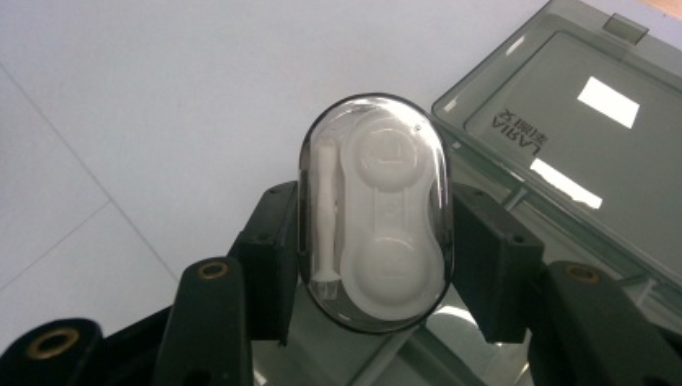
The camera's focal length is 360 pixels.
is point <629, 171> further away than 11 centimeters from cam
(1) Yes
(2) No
1

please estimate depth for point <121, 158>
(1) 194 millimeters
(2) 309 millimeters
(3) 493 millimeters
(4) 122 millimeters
1

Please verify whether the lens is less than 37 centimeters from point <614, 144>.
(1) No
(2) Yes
2

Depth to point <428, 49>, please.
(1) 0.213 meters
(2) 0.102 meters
1

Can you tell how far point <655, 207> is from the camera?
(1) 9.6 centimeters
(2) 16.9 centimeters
2

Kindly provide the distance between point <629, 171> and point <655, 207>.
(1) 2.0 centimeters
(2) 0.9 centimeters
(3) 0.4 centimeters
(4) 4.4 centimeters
1

